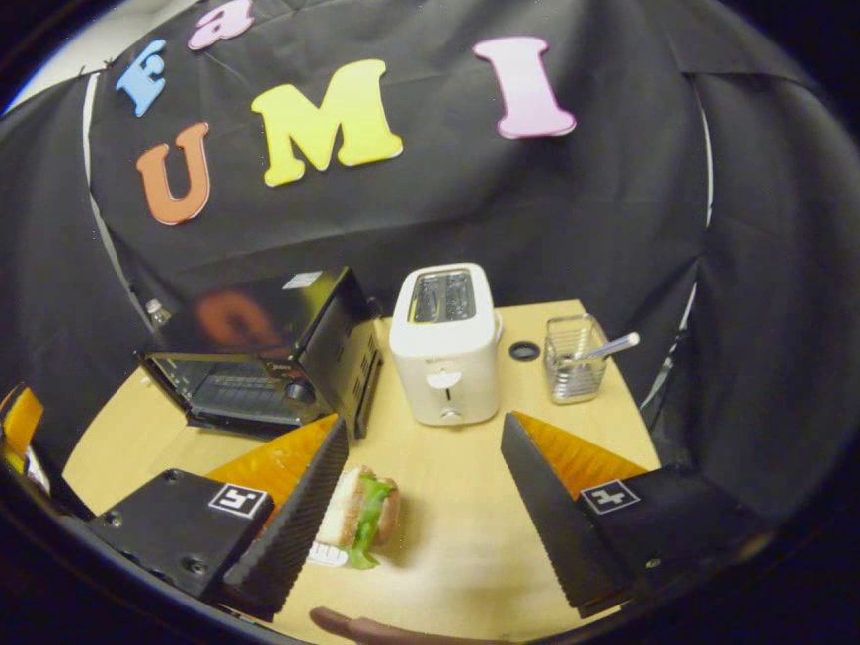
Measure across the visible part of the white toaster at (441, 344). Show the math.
Actual span ≈ 11.9 cm
Edge pixels: (389, 344), (497, 344)
Apparent span = 497 - 389 = 108 px
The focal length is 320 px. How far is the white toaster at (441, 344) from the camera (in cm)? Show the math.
Distance from the camera = focal length * actual span / apparent span = 320 * 11.9 / 108 = 35.3 cm
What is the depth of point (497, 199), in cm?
65.1
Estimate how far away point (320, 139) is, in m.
0.634
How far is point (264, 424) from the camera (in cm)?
40.4
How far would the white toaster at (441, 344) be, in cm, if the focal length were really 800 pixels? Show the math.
Distance from the camera = focal length * actual span / apparent span = 800 * 11.9 / 108 = 88.1 cm
